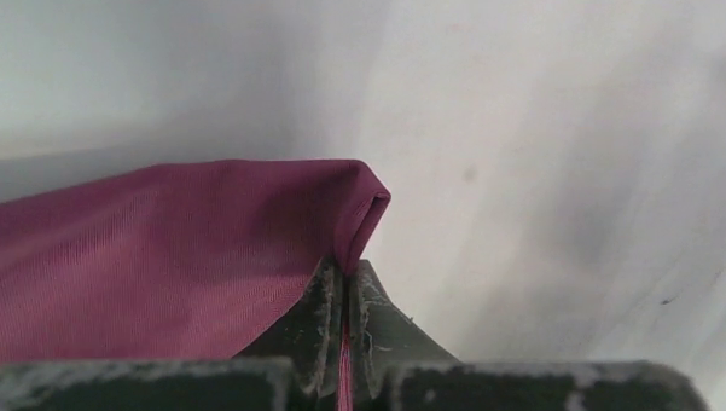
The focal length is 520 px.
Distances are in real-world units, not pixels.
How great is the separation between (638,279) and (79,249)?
0.888 feet

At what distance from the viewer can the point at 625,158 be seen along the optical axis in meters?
0.23

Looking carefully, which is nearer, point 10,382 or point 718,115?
point 10,382

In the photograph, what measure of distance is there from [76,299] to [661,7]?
0.22 metres

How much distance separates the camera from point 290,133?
5.87 inches

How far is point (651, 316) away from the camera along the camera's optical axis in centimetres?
31.1

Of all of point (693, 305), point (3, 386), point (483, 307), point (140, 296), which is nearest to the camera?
point (3, 386)

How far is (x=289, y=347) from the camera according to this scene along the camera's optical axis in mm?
83

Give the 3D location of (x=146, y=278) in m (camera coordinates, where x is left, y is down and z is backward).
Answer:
(0.060, 0.020, -0.142)

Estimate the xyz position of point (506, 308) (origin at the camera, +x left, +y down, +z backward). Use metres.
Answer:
(-0.065, 0.047, -0.237)

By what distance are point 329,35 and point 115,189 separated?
6.9cm

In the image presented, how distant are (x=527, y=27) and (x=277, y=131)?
0.297ft

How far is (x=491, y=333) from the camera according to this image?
0.24m

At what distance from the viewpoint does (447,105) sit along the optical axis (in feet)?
0.56

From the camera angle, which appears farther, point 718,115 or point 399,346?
point 718,115

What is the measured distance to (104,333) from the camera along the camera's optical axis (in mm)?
142

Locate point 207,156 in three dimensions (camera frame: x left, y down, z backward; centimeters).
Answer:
(4.2, -1.3, -14.0)

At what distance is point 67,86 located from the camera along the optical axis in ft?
0.39

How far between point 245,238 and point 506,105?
0.10m

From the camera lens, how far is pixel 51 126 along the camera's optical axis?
0.12 m

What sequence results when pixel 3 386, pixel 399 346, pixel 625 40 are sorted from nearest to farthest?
pixel 3 386 → pixel 399 346 → pixel 625 40

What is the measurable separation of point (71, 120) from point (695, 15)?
0.744 feet

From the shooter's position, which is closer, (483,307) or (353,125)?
(353,125)
